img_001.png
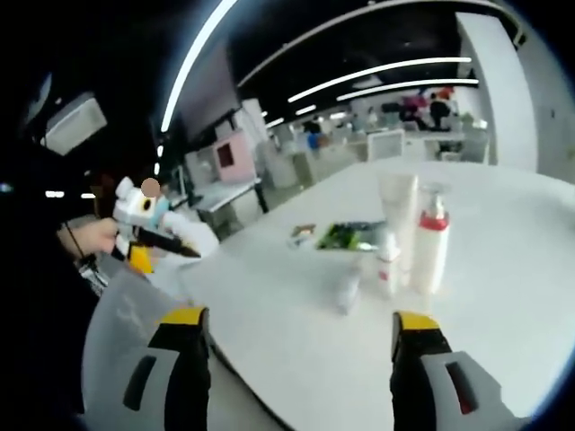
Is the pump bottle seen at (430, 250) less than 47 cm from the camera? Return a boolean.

True

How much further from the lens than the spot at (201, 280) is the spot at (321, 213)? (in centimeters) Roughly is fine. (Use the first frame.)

17 cm

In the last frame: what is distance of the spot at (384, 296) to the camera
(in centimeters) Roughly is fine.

26 cm

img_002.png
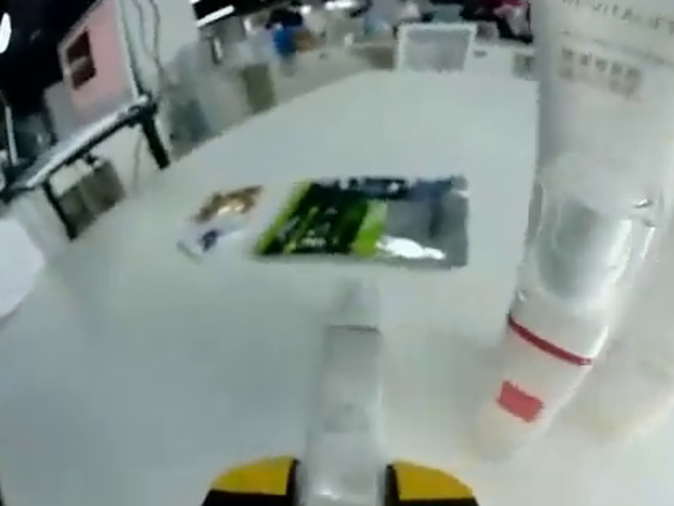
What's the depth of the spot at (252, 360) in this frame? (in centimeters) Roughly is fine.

18 cm

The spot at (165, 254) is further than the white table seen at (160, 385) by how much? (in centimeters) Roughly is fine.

12 cm

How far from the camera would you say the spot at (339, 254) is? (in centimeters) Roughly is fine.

24 cm

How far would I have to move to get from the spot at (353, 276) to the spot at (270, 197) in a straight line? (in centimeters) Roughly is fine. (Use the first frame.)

360 cm

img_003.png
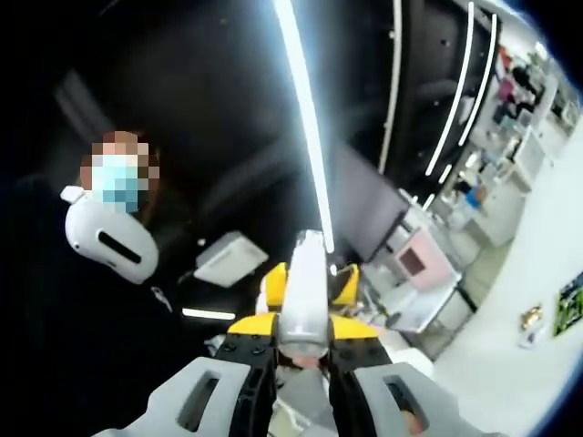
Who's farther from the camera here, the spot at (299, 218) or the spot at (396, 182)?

The spot at (396, 182)

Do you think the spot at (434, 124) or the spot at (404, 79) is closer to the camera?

The spot at (404, 79)

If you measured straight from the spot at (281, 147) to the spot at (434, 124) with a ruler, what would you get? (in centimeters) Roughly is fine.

363 cm

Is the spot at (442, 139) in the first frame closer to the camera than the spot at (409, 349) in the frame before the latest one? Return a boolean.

False

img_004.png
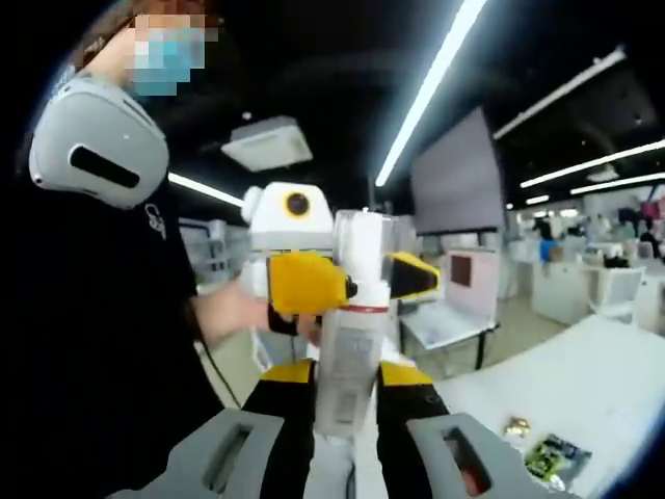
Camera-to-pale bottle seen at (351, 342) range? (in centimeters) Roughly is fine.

9 cm

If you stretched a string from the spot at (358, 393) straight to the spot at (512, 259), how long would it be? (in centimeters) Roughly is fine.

367 cm

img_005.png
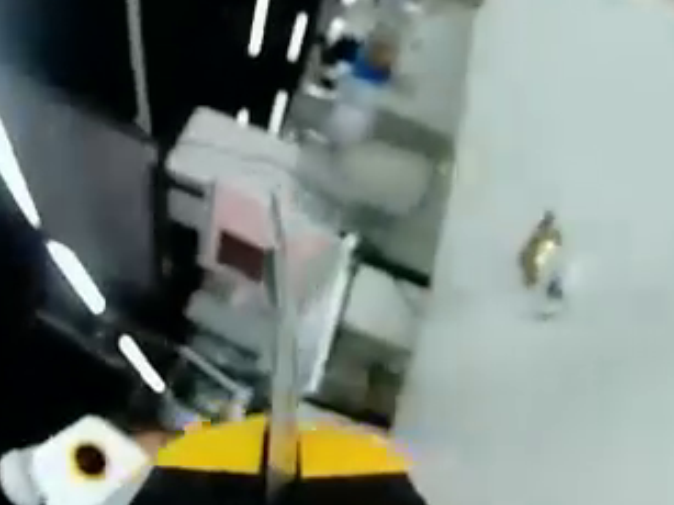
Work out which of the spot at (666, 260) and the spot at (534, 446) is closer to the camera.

The spot at (666, 260)

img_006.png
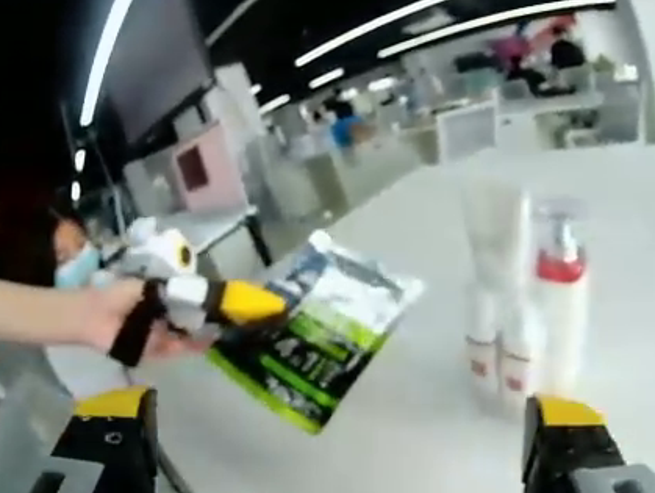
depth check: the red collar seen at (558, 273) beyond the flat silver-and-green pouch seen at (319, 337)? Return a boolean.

False

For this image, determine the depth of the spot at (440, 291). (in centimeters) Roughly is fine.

44 cm

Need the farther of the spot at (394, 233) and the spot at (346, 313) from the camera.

The spot at (394, 233)

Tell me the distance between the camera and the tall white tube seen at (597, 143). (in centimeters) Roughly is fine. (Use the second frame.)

7 cm

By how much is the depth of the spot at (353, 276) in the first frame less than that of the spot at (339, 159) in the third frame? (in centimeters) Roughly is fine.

44 cm

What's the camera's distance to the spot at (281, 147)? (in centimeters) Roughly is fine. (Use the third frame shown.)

232 cm

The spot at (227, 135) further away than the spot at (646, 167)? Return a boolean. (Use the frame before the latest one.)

True

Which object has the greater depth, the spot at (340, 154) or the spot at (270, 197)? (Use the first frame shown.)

The spot at (270, 197)

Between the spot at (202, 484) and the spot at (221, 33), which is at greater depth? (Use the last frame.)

The spot at (221, 33)

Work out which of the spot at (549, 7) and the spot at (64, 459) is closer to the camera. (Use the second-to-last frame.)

The spot at (64, 459)

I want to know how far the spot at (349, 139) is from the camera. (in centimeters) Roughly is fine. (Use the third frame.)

271 cm

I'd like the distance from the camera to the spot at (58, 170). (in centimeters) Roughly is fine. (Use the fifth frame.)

72 cm

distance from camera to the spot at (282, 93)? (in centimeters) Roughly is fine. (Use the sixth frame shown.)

502 cm

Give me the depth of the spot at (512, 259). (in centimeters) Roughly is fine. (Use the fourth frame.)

271 cm

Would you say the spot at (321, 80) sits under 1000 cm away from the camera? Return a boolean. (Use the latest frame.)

True

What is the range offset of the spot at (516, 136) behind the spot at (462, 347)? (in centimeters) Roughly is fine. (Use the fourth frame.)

40 cm

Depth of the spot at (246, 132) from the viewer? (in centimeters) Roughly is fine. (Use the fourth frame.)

204 cm

